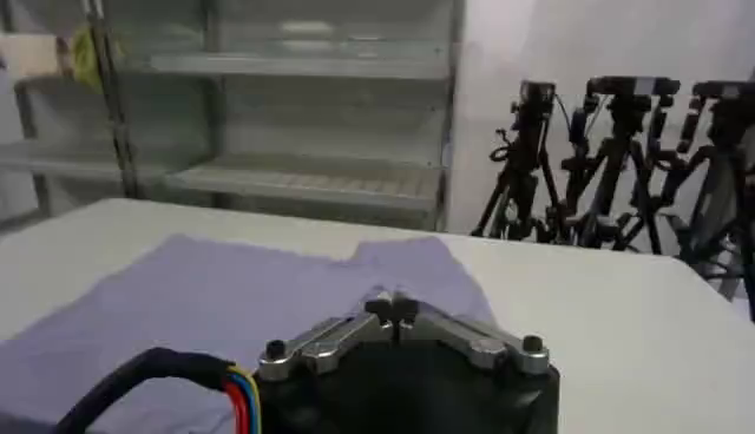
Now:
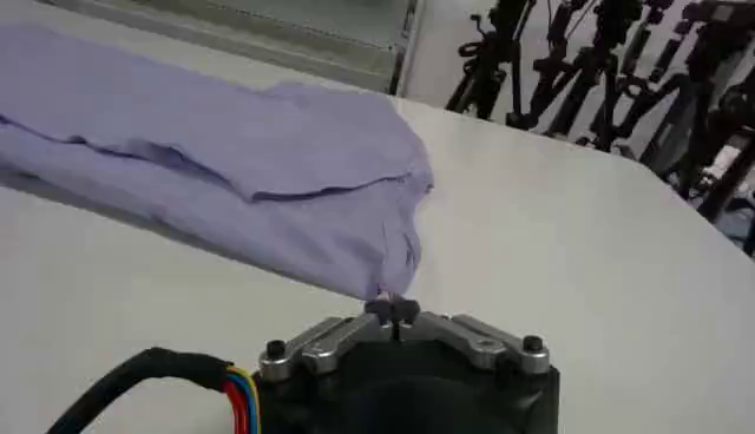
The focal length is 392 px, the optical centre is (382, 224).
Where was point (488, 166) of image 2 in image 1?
[536, 297]
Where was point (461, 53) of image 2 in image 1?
[493, 158]
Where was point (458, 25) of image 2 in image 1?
[486, 135]
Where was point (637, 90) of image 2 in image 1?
[668, 164]
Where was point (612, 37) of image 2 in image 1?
[630, 127]
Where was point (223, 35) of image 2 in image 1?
[292, 185]
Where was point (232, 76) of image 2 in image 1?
[318, 244]
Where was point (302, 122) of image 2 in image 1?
[381, 285]
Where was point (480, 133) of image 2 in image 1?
[524, 259]
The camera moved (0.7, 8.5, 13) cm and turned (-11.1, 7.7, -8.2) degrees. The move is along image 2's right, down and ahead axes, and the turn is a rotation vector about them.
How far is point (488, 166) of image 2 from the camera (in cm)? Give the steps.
In image 1: (536, 297)
Lens distortion: small
With the camera's turn undone = (536, 297) rotated by (11.1, -7.7, 8.2) degrees = (470, 235)
Disparity in y = 235 - 166 = 69 px
Pixels from centre = 235 - 224 = 11 px
Depth = (focal length × move down - pixels from centre × move ahead) / disparity = (392 × 8.5 - 11 × 13) / 69 = (3332 - 143) / 69 = 3189 / 69 = 46.2 cm
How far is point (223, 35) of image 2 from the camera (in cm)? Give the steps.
In image 1: (292, 185)
Lens distortion: small
With the camera's turn undone = (292, 185) rotated by (11.1, -7.7, 8.2) degrees = (242, 85)
Disparity in y = 85 - 35 = 50 px
Pixels from centre = 85 - 224 = -139 px
Depth = (focal length × move down - pixels from centre × move ahead) / disparity = (392 × 8.5 - (-139) × 13) / 50 = (3332 - (-1807)) / 50 = 5139 / 50 = 102.8 cm
